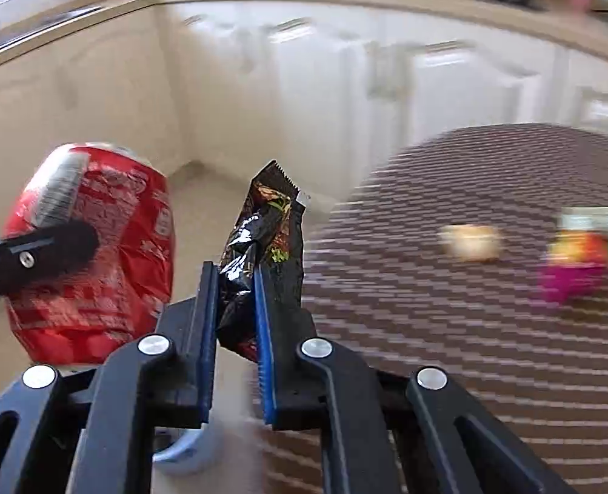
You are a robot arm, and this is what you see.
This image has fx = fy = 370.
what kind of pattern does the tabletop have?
rows of light flecks on brown
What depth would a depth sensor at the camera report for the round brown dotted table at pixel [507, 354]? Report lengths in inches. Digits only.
7.7
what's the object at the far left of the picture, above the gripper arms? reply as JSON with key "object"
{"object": "crushed red can"}
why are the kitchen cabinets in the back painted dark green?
They aren't green, the cabinets in the back are white or cream.
